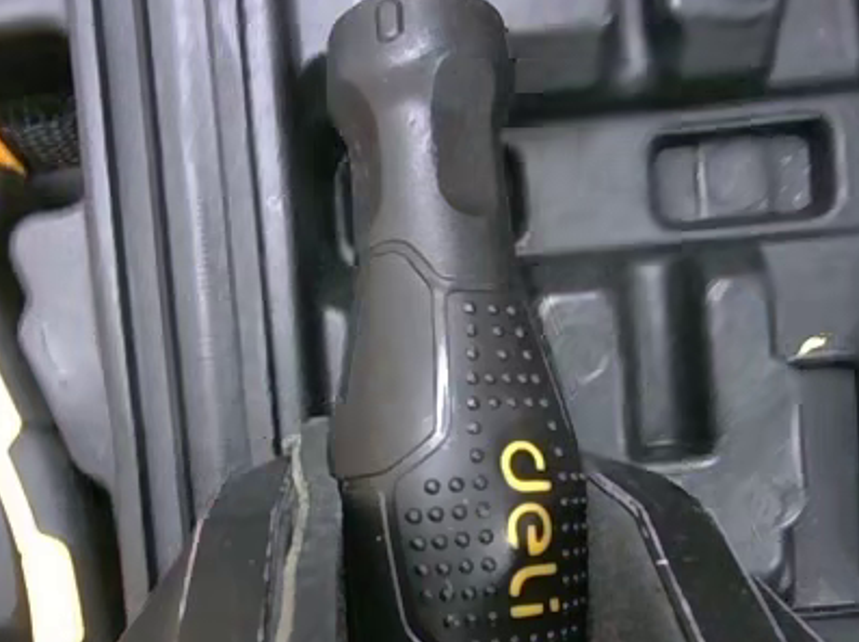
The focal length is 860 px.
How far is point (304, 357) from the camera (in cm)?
10.1
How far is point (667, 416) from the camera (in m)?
0.11
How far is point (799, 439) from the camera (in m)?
0.11
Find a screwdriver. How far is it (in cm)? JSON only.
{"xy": [455, 448], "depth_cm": 8.1}
